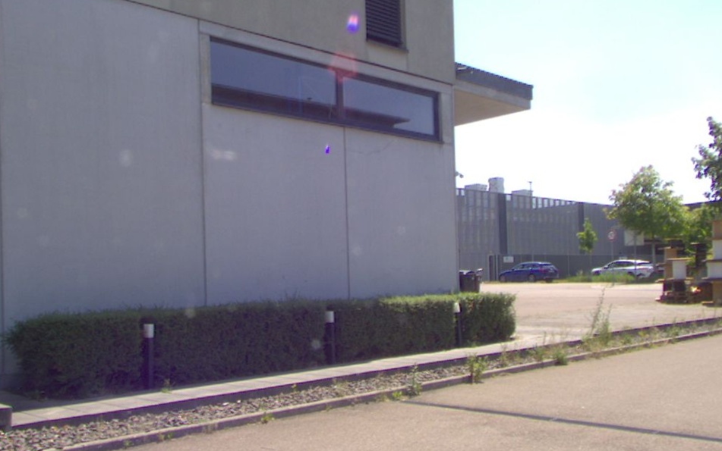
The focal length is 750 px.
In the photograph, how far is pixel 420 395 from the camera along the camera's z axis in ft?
30.1

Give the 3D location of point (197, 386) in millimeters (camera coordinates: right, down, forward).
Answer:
(-1917, 1805, 8445)

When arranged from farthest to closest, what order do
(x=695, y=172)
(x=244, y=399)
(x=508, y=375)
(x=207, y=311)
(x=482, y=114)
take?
(x=695, y=172), (x=482, y=114), (x=508, y=375), (x=207, y=311), (x=244, y=399)

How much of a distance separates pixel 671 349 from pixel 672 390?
17.2 ft

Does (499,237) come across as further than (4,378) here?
Yes

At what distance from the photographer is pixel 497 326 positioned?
1350cm

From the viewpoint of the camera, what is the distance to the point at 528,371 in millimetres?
11118

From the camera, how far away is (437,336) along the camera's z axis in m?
12.3

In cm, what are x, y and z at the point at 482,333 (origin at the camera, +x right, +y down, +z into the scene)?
(209, 182, 1317)

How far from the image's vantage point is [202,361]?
8863 mm

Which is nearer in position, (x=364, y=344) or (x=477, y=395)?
(x=477, y=395)

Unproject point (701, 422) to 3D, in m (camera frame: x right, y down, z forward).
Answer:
(3.16, 1.79, 7.21)

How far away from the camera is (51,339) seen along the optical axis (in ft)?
24.8

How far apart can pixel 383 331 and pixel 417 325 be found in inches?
32.9

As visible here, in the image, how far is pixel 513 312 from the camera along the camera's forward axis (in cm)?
1374

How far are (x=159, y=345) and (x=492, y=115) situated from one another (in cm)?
1118

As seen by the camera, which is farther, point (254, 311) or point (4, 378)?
point (254, 311)

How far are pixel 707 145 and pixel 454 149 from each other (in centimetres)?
2850

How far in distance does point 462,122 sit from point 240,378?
1075 centimetres

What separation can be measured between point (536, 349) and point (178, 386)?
6265 mm

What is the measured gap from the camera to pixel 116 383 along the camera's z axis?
8.19 m

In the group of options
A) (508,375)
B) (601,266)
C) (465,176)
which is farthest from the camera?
(601,266)

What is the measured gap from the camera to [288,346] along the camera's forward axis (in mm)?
9891
